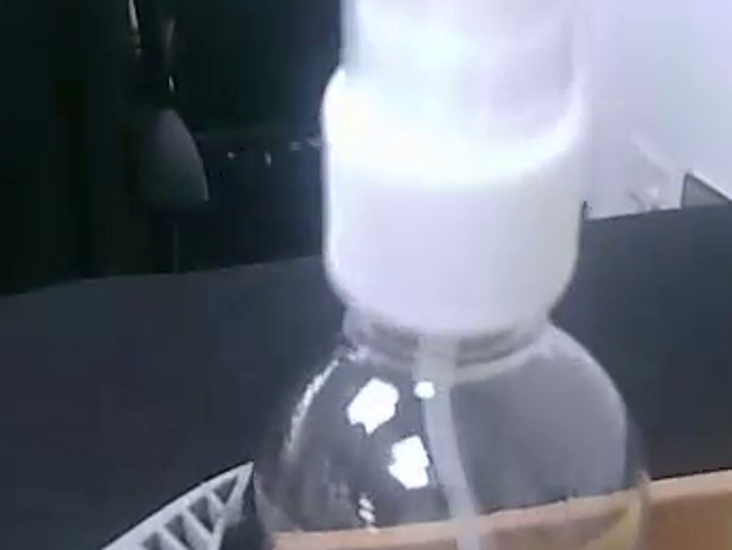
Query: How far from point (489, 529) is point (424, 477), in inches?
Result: ~0.4 inches
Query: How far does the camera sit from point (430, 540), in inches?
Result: Point (430, 540) sits about 4.2 inches away.
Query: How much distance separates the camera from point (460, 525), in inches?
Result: Around 4.2 inches.
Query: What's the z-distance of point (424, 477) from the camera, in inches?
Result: I'd estimate 4.2 inches.
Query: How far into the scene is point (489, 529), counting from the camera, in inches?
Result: 4.2 inches.
